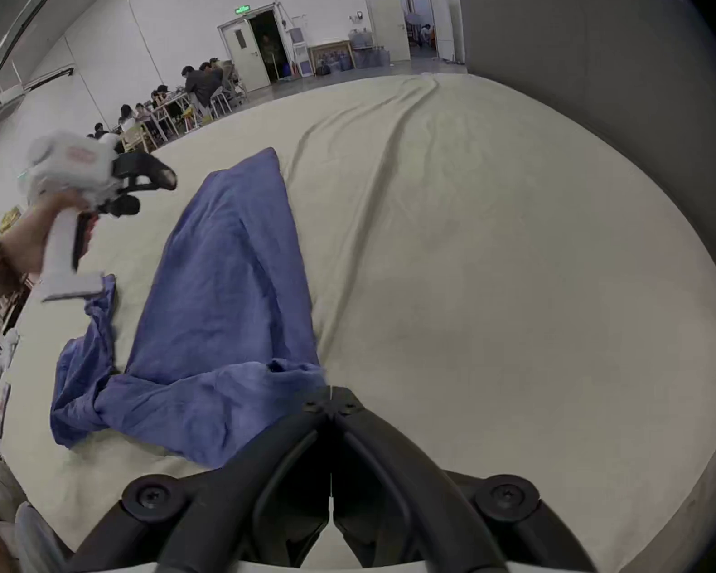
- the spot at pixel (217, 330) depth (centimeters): 21.9
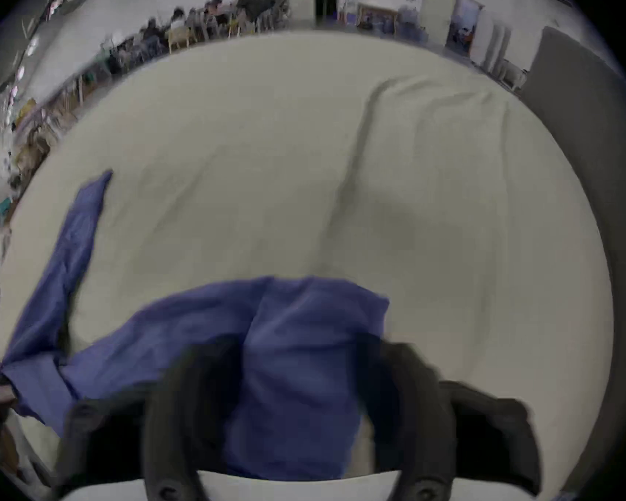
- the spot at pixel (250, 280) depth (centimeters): 13.8
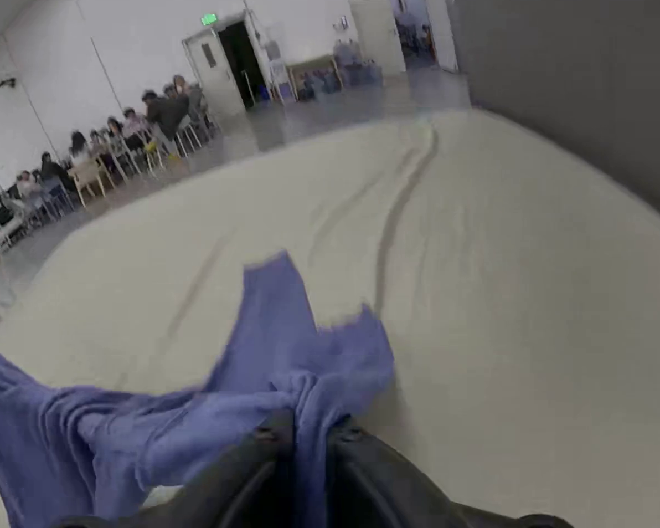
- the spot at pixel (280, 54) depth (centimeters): 568.0
